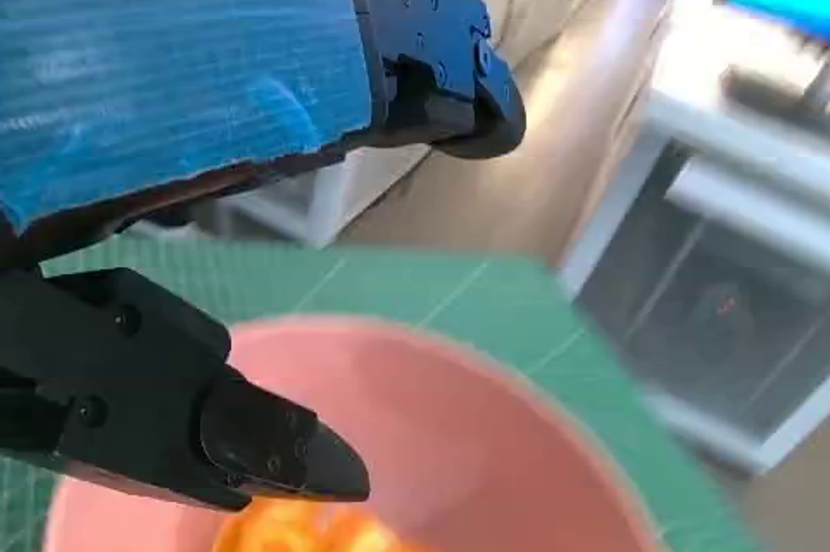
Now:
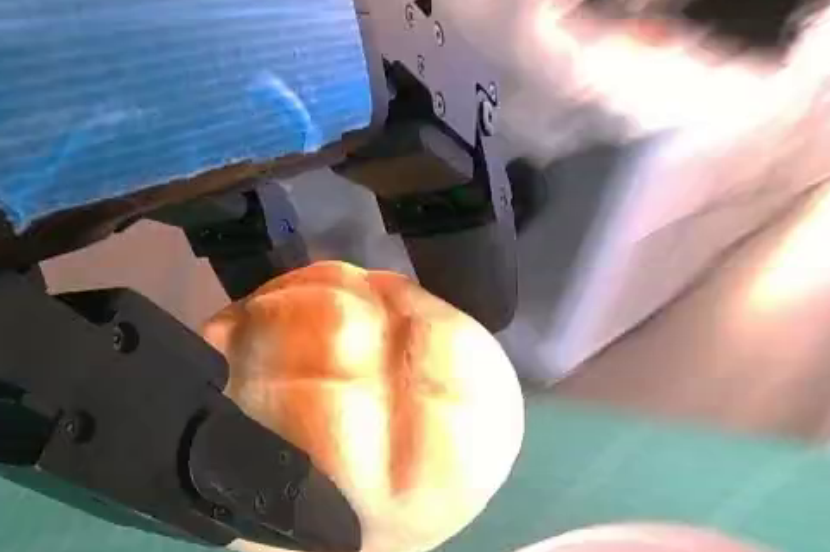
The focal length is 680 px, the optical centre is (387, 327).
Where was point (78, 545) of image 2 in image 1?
out of view
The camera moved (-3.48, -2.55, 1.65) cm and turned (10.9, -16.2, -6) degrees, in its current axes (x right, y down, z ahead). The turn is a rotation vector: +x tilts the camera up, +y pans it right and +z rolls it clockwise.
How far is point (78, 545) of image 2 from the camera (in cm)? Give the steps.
Same point in image 1: out of view, so can't triangulate
Depth ≈ 30.4 cm
